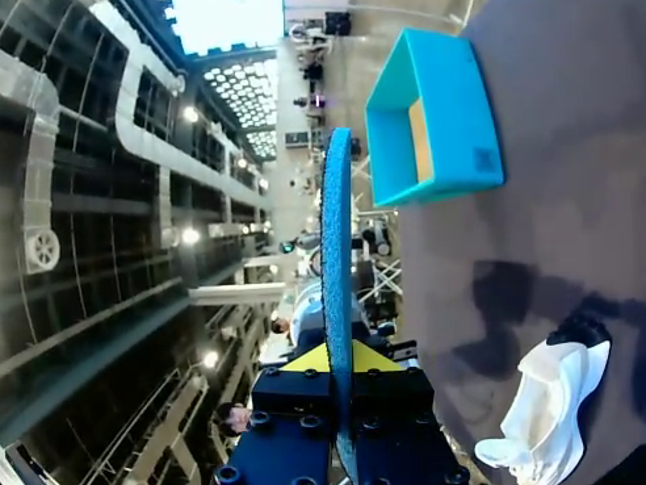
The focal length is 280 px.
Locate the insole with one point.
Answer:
(338, 220)

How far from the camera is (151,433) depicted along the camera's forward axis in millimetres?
3514

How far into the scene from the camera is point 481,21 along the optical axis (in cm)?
32.2

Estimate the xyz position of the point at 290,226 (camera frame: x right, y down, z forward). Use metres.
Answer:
(-0.832, -0.405, 7.124)

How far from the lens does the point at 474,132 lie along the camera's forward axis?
0.374m

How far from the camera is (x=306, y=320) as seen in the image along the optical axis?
0.983 feet

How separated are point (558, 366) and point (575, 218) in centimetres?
18.5

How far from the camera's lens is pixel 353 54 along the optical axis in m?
4.240

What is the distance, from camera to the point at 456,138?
0.372 meters

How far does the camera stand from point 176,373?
495.6cm

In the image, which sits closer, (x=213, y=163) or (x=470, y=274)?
(x=470, y=274)

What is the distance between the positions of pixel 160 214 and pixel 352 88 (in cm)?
479.6

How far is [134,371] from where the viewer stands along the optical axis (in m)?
3.759

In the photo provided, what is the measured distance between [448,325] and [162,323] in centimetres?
571.9

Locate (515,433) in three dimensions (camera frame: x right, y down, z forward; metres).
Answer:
(0.237, 0.245, 0.223)

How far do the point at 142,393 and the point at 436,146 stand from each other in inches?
225.11

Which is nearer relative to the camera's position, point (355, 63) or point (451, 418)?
point (451, 418)

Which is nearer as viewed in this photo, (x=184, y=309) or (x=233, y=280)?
(x=184, y=309)
